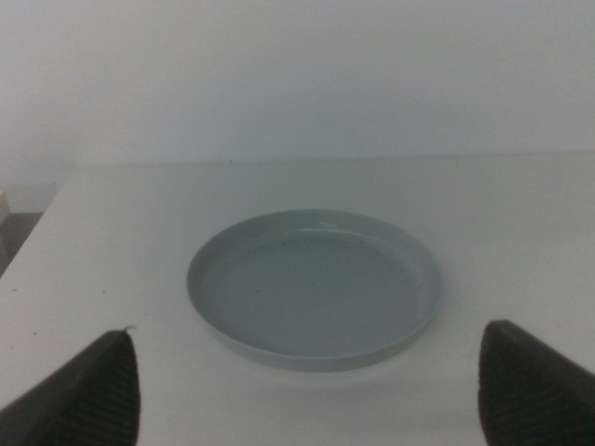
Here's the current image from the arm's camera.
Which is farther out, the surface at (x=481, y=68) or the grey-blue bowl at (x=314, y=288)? the surface at (x=481, y=68)
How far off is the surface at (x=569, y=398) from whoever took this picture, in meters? 0.086 meters
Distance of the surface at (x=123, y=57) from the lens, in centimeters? 56.3 centimeters
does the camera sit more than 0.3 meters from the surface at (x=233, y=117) yep
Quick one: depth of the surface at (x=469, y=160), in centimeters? 63.0 centimeters
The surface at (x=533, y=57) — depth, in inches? 23.5 inches
